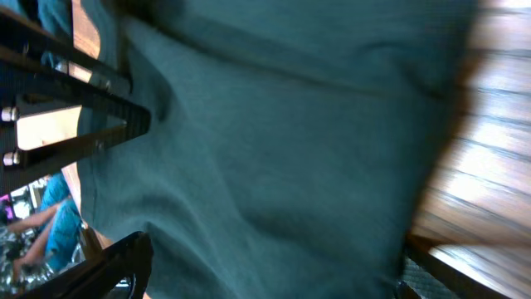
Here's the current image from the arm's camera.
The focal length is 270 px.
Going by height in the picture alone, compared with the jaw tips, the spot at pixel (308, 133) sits higher.
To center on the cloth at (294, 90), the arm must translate right.
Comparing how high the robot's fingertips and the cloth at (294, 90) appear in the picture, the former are lower.
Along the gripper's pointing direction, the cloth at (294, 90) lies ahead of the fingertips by 3.6 centimetres.
